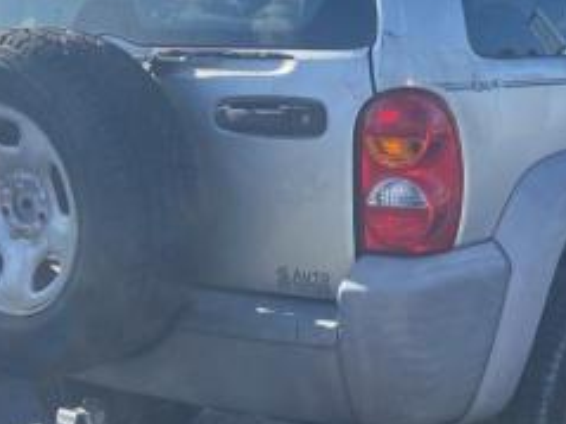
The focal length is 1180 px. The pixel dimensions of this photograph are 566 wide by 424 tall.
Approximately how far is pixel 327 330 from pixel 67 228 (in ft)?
2.07

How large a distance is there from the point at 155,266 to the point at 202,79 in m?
0.46

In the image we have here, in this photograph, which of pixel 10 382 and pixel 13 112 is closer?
pixel 13 112

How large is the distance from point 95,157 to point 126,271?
0.26 m

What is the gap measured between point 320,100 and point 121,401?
1.26 meters

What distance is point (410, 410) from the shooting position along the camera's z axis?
2.68 m

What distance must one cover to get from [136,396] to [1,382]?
170 centimetres

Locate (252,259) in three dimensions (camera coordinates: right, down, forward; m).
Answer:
(-0.07, 0.11, 2.85)

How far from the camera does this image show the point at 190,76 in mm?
2859

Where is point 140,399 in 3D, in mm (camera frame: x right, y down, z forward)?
(-409, 548, 3622)

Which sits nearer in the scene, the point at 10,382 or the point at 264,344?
the point at 264,344

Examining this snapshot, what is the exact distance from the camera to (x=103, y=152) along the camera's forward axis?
2643 millimetres

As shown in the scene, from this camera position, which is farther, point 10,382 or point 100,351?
point 10,382

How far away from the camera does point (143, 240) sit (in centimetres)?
269

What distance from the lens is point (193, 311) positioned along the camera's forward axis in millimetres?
2894

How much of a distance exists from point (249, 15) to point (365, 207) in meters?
0.58

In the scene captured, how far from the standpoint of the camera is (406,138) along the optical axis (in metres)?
2.61

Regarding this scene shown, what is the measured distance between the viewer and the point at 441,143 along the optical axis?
2.63 m

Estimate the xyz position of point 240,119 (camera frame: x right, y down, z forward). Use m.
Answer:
(-0.10, -0.22, 2.78)

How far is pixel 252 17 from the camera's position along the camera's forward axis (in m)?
2.86

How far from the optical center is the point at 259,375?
279 cm
